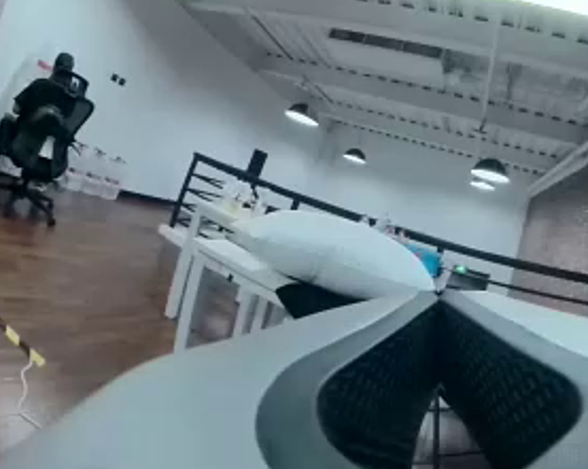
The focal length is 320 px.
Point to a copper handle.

No copper handle visible.

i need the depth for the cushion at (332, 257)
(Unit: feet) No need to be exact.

3ft.

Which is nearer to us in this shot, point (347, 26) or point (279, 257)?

Point (279, 257).

